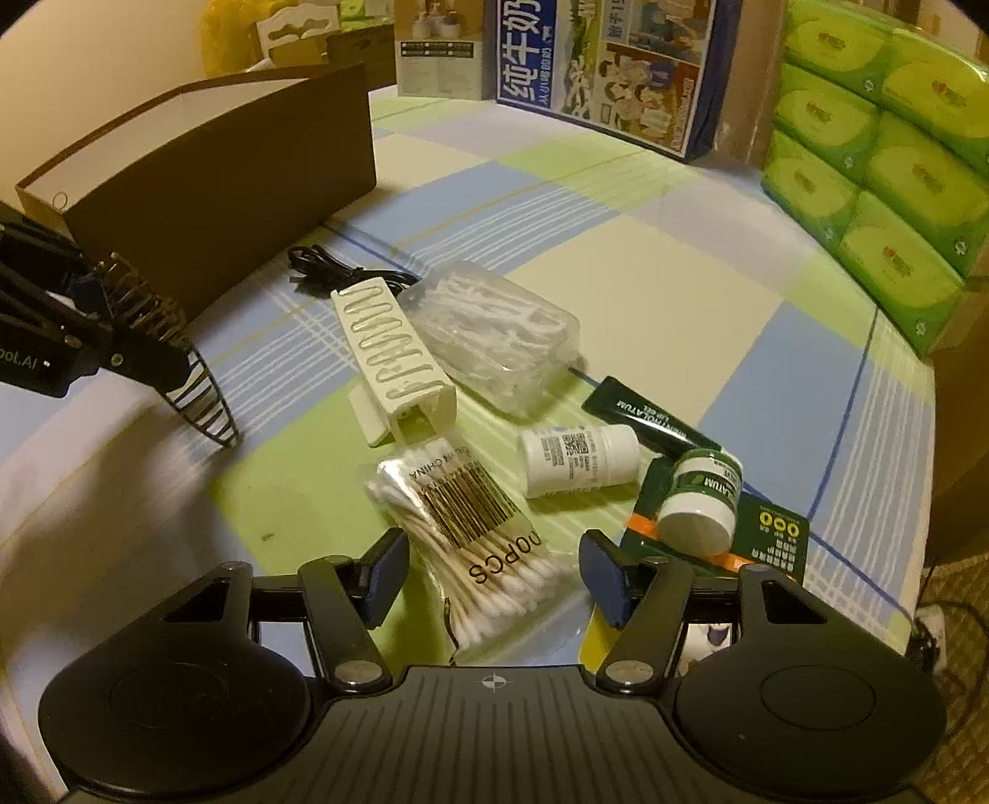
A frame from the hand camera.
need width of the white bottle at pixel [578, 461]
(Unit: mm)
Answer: I'd estimate 25mm.
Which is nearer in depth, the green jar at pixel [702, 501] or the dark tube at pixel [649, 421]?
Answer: The green jar is in front.
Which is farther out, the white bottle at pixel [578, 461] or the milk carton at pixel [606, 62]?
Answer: Farther: the milk carton
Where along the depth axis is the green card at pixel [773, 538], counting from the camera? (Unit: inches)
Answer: Looks like 7.1in.
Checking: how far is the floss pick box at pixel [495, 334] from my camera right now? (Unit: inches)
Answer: That's 8.8in.
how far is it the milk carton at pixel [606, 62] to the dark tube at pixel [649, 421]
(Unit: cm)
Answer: Close to 44.8cm.
